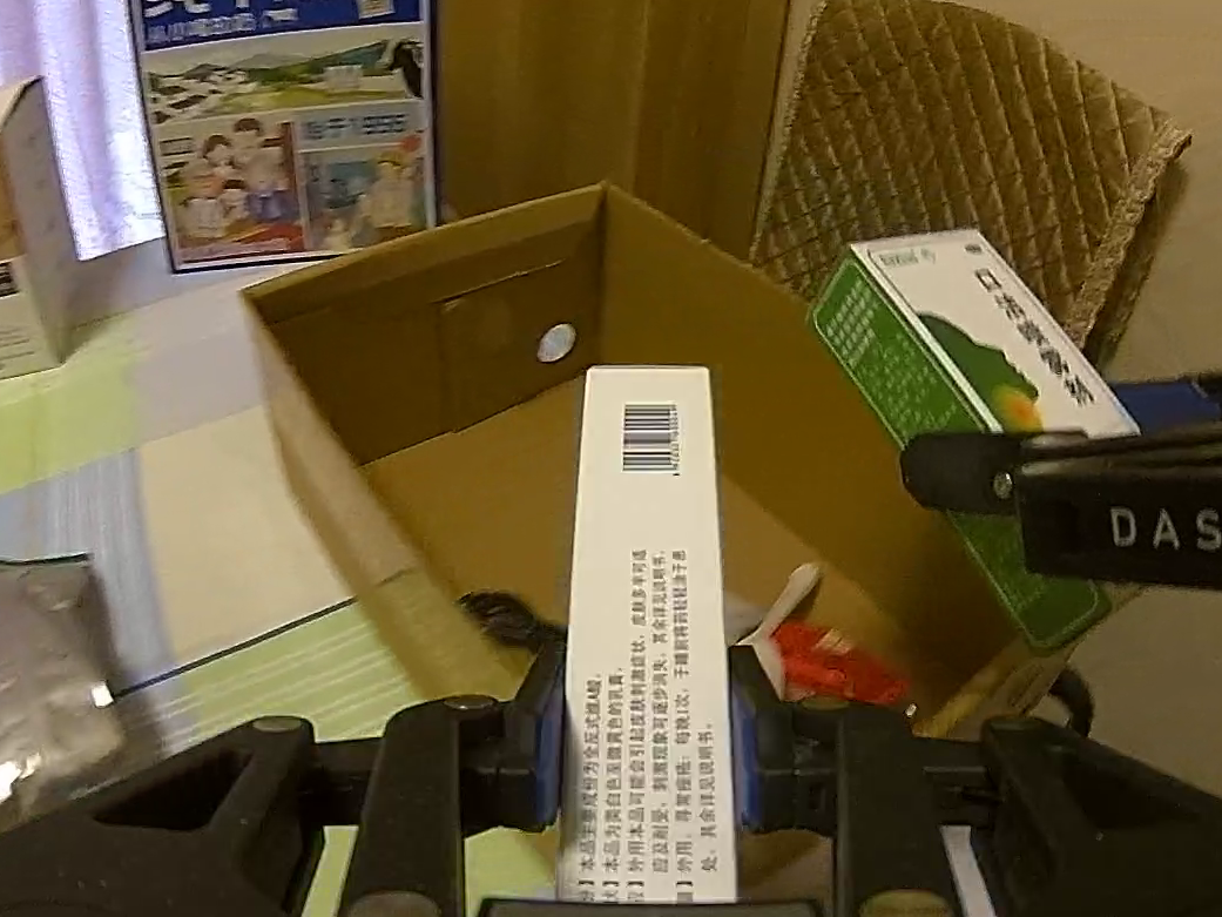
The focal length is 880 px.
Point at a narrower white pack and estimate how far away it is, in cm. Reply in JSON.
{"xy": [646, 598], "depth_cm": 14.6}
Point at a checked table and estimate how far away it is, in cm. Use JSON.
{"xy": [24, 457], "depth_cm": 44.5}
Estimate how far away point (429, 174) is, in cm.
61.6
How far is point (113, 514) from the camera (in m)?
0.425
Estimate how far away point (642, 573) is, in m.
0.149
